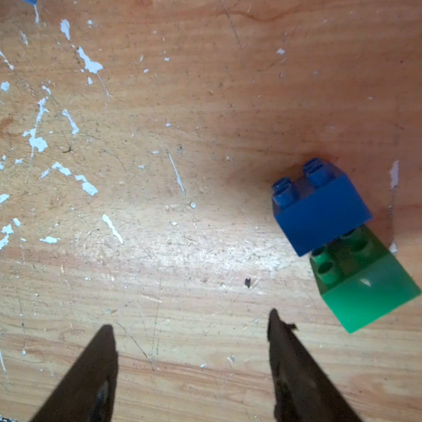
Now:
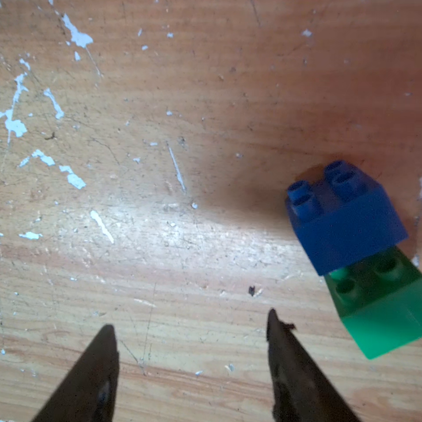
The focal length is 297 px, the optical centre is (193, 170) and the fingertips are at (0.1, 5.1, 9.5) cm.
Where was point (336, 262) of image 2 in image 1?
[312, 243]
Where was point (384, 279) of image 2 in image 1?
[356, 257]
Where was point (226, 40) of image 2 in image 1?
[214, 61]
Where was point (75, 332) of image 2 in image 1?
[89, 330]
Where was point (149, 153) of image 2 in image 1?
[152, 160]
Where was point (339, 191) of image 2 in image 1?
[311, 181]
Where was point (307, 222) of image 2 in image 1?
[285, 209]
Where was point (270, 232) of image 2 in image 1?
[261, 226]
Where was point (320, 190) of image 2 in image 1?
[298, 183]
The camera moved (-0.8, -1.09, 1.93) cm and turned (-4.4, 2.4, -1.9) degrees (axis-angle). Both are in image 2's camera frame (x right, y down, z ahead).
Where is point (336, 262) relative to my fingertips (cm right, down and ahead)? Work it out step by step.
In image 1: (312, 243)
Lens distortion: small
Without the rotation = (312, 243) rotated by (4.4, -2.4, 1.9) degrees = (294, 222)
Parallax in x = 294 - 336 = -42 px
Pixels from centre = 294 - 193 = 101 px
Depth = (focal length * move right - pixels from centre * move ahead) / parallax = (297 * (-0.8) - 101 * 1.93) / (-42) = (-237.6 - 194.93) / (-42) = -432.53 / (-42) = 10.3 cm
Right of the camera: about 5.0 cm
Down from the camera: about 3.0 cm
Offset = (right, down, depth) - fingertips = (5.0, 3.0, 10.3) - (0.1, 5.1, 9.5) = (4.9, -2.1, 0.8) cm
Between the fingers? no
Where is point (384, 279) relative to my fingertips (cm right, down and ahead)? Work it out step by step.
In image 1: (356, 257)
Lens distortion: small
Without the rotation = (356, 257) rotated by (4.4, -2.4, 1.9) degrees = (335, 236)
Parallax in x = 335 - 384 = -49 px
Pixels from centre = 335 - 193 = 142 px
Depth = (focal length * move right - pixels from centre * move ahead) / parallax = (297 * (-0.8) - 142 * 1.93) / (-49) = (-237.6 - 274.06) / (-49) = -511.66 / (-49) = 10.4 cm
Right of the camera: about 6.7 cm
Down from the camera: about 3.6 cm
Offset = (right, down, depth) - fingertips = (6.7, 3.6, 10.4) - (0.1, 5.1, 9.5) = (6.6, -1.5, 0.9) cm
Between the fingers? no
